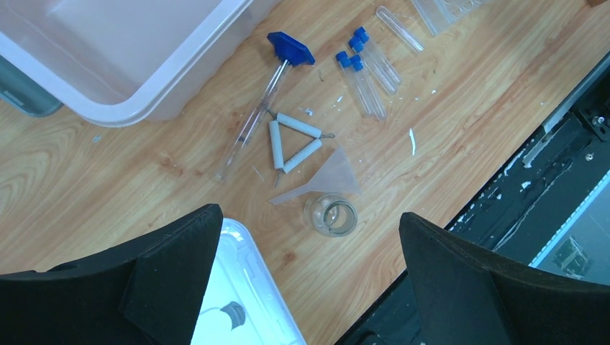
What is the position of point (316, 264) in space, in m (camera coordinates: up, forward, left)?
(-0.105, 0.369, -0.008)

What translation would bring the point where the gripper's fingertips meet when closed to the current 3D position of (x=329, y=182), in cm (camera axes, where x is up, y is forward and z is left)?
(1.1, 19.9, -2.2)

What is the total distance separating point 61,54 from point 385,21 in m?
0.343

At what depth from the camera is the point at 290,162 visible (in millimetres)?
355

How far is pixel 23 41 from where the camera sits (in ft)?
0.681

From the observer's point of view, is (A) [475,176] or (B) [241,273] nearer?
(B) [241,273]

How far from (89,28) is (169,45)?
0.082 m

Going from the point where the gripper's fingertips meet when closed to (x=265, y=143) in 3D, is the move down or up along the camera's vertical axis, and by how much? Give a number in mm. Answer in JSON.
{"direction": "up", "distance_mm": 56}

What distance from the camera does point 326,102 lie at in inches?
14.66

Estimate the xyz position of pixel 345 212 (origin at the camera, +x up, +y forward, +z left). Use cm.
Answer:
(-3.5, 30.2, -3.4)

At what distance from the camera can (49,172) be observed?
32.0cm

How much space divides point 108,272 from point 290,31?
0.354 m

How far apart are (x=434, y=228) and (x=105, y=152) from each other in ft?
1.131

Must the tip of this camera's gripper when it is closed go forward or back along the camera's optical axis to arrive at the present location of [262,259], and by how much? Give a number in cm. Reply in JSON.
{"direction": "forward", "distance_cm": 19.5}

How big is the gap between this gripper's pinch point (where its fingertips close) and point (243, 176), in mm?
220

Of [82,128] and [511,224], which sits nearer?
[82,128]

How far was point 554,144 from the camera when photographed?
428mm

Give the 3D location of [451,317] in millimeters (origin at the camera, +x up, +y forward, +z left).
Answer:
(-43, 93, -42)

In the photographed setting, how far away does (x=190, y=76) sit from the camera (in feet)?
0.858

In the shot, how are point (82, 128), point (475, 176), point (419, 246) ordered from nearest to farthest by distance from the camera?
point (419, 246), point (82, 128), point (475, 176)

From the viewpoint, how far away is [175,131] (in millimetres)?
343

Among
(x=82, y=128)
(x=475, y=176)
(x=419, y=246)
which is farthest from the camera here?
(x=475, y=176)

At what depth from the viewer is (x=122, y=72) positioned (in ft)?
1.083

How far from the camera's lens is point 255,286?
0.349m

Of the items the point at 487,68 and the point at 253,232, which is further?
the point at 487,68

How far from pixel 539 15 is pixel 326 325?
50.3cm

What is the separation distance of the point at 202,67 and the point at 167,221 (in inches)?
6.80
